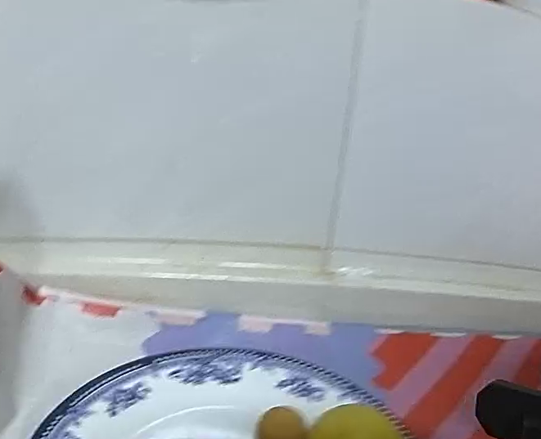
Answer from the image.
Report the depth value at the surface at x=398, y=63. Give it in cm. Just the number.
29.1
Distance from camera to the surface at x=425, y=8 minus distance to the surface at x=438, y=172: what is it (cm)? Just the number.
-4.8
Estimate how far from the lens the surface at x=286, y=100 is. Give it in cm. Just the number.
30.0
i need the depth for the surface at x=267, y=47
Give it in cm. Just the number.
28.5
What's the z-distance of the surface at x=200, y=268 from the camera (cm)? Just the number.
33.9
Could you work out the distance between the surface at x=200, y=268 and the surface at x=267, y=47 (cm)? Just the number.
15.3
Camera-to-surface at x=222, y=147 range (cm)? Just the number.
31.2
